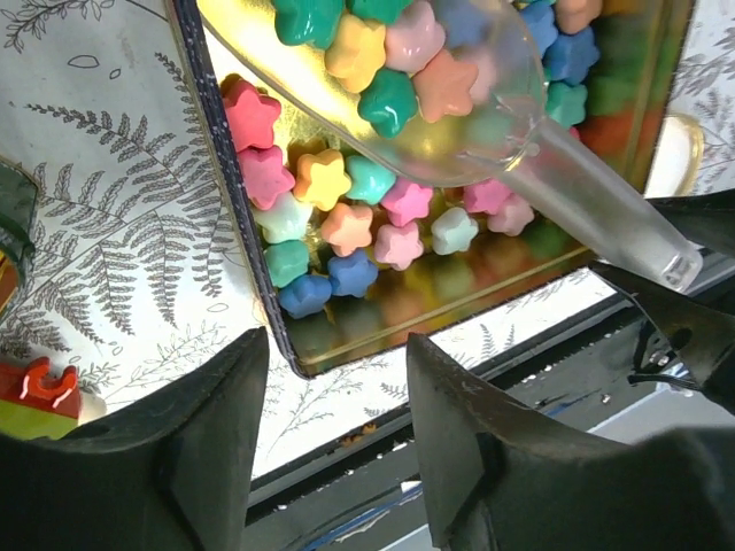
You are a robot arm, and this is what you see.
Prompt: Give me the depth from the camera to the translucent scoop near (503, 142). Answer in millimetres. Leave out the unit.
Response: 155

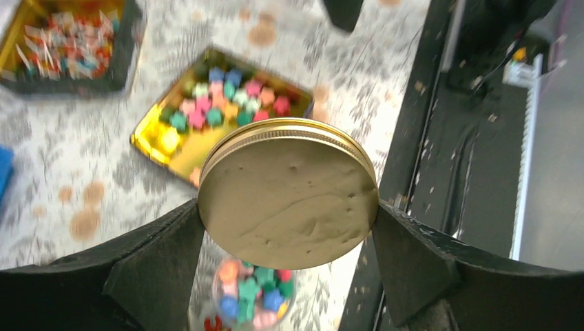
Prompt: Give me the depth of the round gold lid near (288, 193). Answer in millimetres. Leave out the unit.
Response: 123

